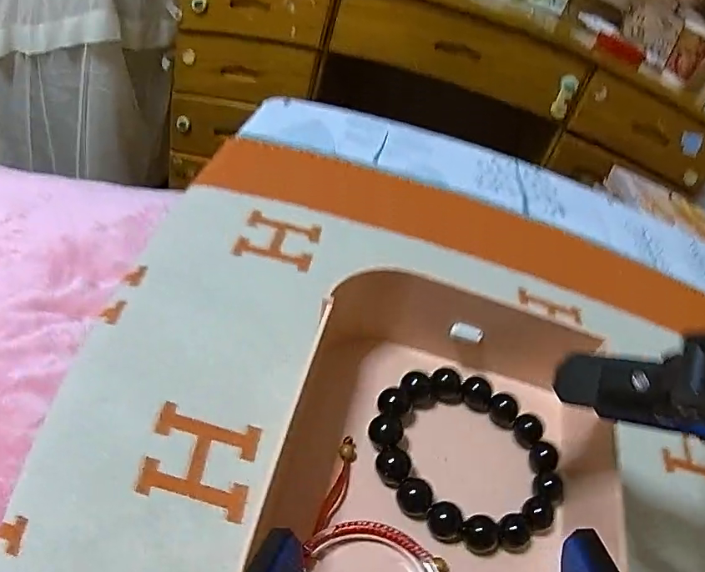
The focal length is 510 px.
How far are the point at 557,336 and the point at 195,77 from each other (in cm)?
106.0

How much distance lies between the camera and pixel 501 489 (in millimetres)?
206

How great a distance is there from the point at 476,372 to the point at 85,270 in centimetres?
36.9

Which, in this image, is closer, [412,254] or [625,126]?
[412,254]

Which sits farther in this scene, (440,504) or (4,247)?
(4,247)

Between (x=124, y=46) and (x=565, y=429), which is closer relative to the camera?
(x=565, y=429)

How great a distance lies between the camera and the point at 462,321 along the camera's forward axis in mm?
238

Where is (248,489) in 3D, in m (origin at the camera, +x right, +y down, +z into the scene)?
(-0.043, 0.078, 0.189)

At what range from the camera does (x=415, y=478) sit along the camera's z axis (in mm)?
193

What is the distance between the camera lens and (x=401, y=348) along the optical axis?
25.4 cm

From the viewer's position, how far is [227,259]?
0.286 m

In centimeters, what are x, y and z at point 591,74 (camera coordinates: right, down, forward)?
(43.3, -43.7, 86.5)

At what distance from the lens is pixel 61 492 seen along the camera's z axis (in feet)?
0.565

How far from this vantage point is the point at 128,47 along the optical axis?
0.984 m

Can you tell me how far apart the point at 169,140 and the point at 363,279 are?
3.686 feet

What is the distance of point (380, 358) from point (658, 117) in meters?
0.939

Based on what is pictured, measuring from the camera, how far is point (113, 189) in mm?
545
